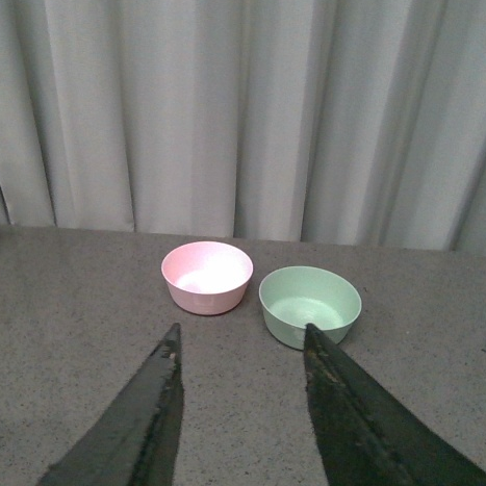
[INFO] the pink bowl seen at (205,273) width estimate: 0.113 meters
